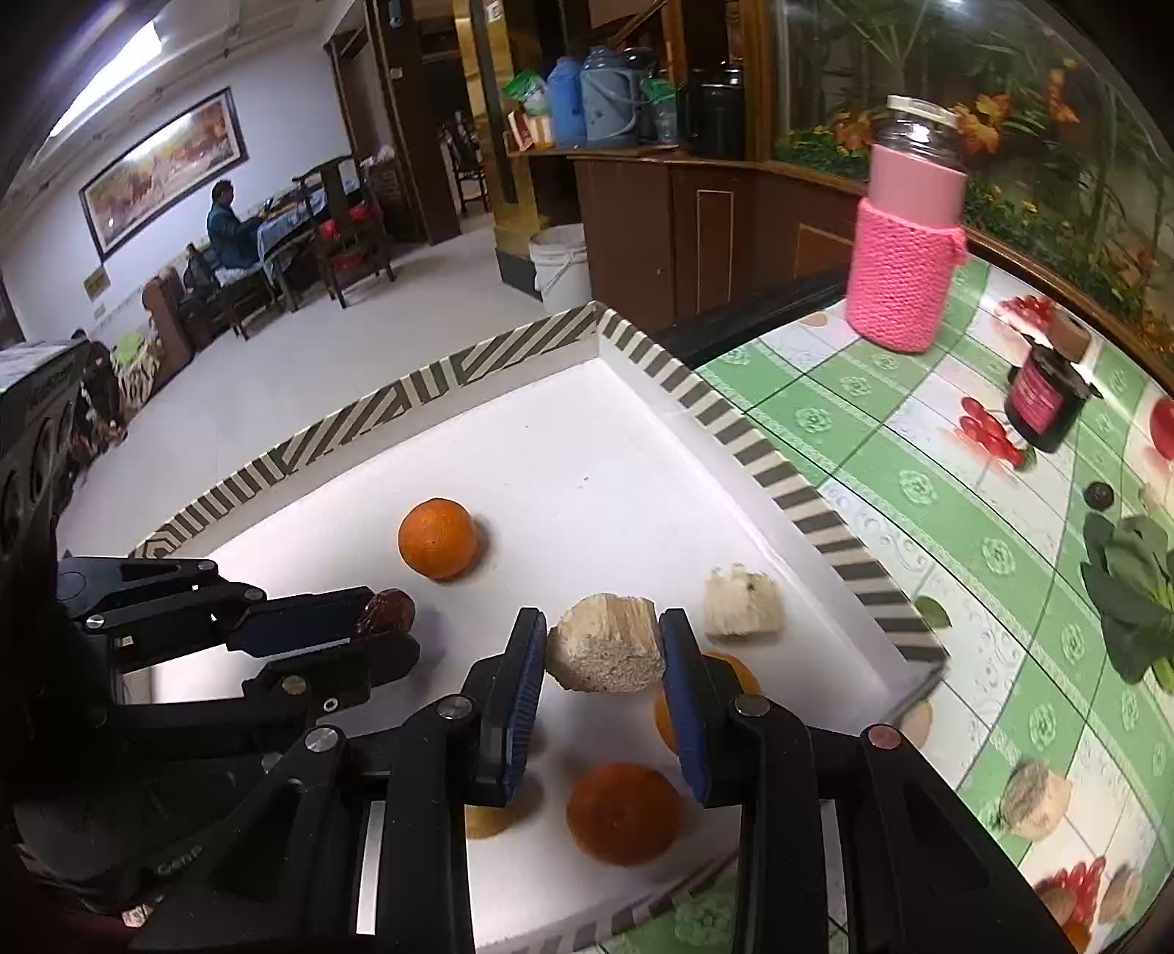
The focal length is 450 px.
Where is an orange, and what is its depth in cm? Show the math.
Position in the image: (438, 534)
Endpoints: (422, 502), (452, 576)
Apparent size = √((452 - 422)² + (576 - 502)²) = 80 px
Actual size ≈ 3.0 cm
Distance = focal length · actual size / apparent size = 450 · 3.0 / 80 = 16.9 cm
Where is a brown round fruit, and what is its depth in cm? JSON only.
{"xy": [621, 809], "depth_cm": 9.9}
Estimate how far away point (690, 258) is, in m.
1.171
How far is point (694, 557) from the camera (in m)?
0.167
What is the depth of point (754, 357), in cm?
25.5
